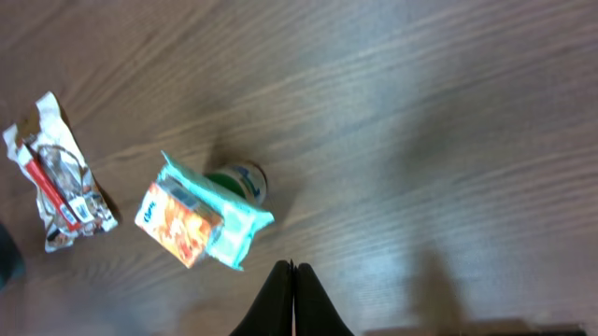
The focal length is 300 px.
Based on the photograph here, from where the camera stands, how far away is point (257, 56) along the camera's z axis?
350 mm

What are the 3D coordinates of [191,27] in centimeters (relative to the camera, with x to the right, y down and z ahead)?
(-12.7, -16.9, 36.5)

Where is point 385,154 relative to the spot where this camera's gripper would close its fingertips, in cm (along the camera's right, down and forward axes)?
(9.9, -4.9, 24.3)

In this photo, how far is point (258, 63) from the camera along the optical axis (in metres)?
0.35

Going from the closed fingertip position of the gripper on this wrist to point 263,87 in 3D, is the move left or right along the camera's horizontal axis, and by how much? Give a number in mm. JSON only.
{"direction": "left", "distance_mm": 38}

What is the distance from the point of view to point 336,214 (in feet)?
1.23

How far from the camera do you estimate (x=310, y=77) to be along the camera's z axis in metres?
0.34

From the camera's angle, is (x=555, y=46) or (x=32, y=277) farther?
(x=32, y=277)

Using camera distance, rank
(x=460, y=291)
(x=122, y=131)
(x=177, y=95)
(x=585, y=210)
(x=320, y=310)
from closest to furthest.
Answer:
(x=320, y=310) < (x=585, y=210) < (x=460, y=291) < (x=177, y=95) < (x=122, y=131)

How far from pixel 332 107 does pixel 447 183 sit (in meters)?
0.15

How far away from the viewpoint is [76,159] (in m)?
0.47

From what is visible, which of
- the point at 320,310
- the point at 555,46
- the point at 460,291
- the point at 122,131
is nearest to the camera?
the point at 320,310

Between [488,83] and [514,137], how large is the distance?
0.196 feet

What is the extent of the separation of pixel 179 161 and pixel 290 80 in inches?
7.69

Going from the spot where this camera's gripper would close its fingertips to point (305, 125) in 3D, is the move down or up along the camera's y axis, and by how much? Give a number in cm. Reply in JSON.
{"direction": "up", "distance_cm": 8.3}

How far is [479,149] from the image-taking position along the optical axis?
0.31 meters

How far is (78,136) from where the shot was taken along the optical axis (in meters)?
0.47

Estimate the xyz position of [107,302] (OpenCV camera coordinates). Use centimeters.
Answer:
(-35.2, 25.4, 56.0)

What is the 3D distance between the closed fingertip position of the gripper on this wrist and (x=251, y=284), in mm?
382

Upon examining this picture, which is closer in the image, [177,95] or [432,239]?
[432,239]

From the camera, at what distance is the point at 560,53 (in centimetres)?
26.9

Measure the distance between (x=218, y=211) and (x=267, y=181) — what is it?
0.11m

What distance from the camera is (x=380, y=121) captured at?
330 mm

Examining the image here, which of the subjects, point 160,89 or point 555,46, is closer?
point 555,46

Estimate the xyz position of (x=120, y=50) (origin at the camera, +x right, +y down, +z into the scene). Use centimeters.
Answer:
(-23.7, -15.6, 40.3)

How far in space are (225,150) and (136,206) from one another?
19.2cm

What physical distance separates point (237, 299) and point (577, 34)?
0.50 m
